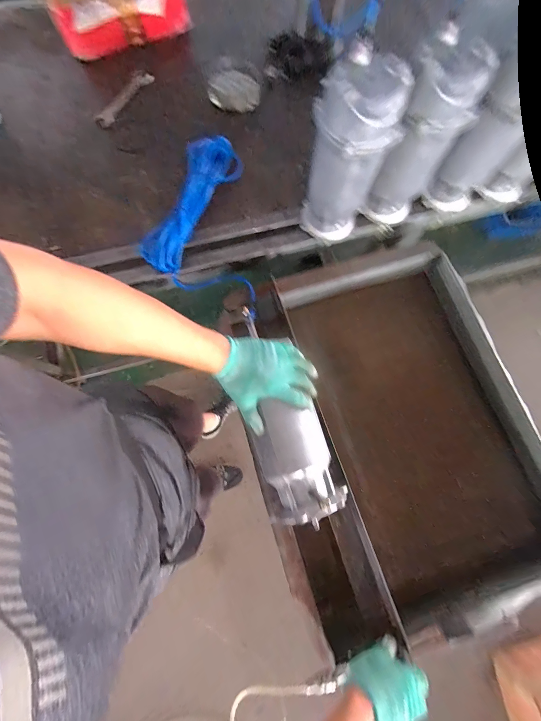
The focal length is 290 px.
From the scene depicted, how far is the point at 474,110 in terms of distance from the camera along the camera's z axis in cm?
50.0

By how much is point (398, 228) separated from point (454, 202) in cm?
13.8

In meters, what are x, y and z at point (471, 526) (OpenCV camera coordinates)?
(0.450, 0.371, 0.643)

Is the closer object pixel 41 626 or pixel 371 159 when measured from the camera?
pixel 41 626

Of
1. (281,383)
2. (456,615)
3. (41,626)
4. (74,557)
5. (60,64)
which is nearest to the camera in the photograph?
(41,626)

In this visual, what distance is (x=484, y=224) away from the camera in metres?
1.57

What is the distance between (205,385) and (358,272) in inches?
37.78

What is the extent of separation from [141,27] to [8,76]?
0.41 m

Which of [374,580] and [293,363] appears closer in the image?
[293,363]

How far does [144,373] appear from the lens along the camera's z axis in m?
1.38

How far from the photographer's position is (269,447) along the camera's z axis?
1.544ft

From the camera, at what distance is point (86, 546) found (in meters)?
0.23

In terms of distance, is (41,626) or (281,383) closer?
(41,626)

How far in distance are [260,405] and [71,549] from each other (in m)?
0.30

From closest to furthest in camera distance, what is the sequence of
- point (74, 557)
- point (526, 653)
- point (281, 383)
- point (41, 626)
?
point (41, 626) < point (74, 557) < point (281, 383) < point (526, 653)

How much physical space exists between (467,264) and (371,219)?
117.8cm

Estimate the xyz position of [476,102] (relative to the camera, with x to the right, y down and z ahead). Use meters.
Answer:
(0.349, -0.437, 0.487)

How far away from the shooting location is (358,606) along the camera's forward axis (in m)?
0.54

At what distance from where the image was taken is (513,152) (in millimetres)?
610

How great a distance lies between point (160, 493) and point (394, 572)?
56.2 centimetres

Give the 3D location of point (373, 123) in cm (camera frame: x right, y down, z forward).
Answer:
(16.1, -37.1, 45.1)

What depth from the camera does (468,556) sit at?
609mm

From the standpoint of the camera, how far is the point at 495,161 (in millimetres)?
627
